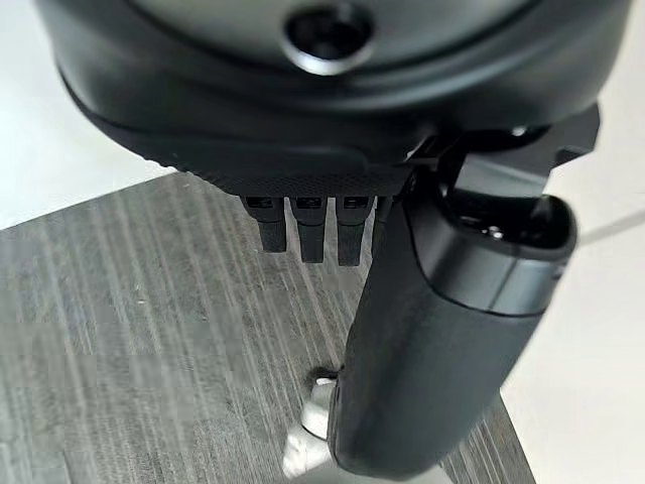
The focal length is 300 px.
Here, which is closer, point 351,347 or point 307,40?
point 307,40

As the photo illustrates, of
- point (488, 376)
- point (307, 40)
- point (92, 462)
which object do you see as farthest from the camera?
point (92, 462)

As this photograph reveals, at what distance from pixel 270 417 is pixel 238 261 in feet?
0.941

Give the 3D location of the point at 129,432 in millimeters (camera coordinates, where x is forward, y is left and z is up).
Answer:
(535, 364, -311)

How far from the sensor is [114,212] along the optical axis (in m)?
0.597

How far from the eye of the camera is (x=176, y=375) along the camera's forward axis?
21.67 inches

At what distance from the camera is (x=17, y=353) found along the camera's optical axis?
55.6 centimetres

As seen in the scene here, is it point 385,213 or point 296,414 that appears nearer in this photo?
point 385,213

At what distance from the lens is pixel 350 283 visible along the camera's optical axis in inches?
22.65

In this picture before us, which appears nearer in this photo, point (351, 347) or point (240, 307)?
point (351, 347)

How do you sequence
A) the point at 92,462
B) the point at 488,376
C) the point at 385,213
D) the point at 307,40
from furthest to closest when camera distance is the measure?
the point at 92,462, the point at 385,213, the point at 488,376, the point at 307,40

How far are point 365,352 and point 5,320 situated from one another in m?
0.806

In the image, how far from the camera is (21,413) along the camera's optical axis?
1.769ft

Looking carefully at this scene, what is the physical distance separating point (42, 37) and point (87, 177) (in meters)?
0.286

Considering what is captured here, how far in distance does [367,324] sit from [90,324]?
2.251 feet

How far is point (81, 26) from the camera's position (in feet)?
0.141

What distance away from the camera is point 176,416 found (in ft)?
1.769

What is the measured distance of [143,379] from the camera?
0.549 metres

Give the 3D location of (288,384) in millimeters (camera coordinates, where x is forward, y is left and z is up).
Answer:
(547, 86, -233)

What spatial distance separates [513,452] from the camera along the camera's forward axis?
20.48 inches

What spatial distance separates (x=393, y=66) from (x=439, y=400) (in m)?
0.067

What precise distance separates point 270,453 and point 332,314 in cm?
25.8

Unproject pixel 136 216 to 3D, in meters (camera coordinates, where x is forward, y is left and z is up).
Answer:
(0.597, 0.391, 0.074)
